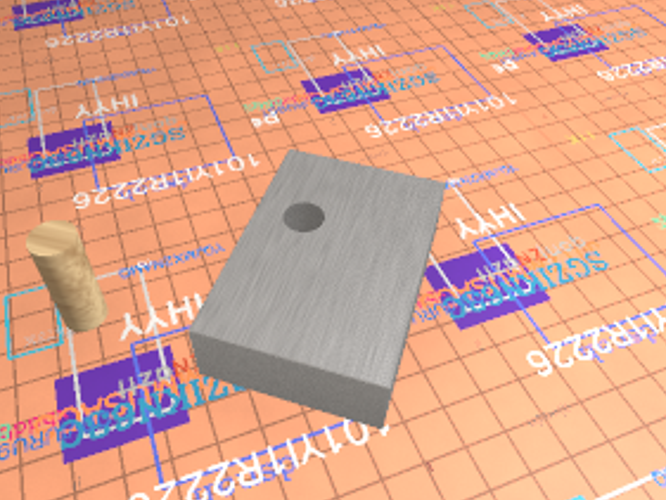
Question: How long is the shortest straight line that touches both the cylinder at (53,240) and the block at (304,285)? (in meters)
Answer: 0.056

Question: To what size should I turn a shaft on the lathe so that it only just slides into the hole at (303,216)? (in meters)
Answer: 0.020

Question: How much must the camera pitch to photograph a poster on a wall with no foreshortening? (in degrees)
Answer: 48

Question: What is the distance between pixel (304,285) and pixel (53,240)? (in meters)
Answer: 0.107

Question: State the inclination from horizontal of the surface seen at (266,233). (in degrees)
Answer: 0

